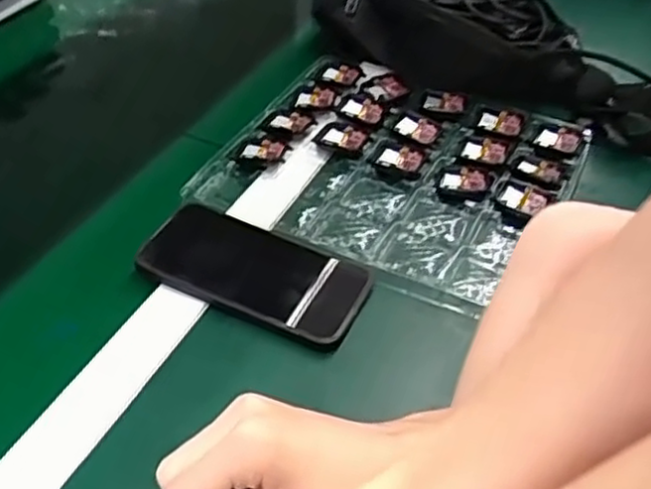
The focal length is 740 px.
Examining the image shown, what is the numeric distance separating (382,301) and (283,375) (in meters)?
0.088

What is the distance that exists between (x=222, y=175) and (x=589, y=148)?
0.319m

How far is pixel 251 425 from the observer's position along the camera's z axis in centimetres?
35.4

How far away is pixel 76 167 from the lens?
3.321 ft

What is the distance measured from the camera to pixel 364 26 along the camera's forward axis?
73.5 centimetres

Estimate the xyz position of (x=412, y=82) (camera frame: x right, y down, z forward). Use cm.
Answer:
(8.6, -15.9, 72.6)

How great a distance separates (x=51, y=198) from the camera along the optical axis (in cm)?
99.9

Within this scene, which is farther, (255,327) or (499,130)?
(499,130)

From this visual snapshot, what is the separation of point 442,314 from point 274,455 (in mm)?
209

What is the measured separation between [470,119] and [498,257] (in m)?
0.169

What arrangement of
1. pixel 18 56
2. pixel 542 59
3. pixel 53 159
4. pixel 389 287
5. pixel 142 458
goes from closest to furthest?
pixel 142 458, pixel 389 287, pixel 542 59, pixel 18 56, pixel 53 159

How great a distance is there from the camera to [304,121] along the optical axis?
670 mm

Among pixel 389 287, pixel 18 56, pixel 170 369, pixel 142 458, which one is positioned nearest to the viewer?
pixel 142 458

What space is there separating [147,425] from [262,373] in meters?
0.082

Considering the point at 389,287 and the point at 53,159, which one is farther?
the point at 53,159

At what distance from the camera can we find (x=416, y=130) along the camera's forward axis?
66.0cm

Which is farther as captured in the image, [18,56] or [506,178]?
[18,56]

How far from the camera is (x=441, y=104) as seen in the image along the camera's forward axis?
69.3cm

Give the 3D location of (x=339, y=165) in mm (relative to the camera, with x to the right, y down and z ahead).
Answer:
(12, -69, 638)

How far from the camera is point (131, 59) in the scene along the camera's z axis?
1.057 meters

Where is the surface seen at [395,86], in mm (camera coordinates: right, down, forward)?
(68, -153, 714)

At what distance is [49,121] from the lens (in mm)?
976

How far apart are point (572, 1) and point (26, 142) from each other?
0.715m
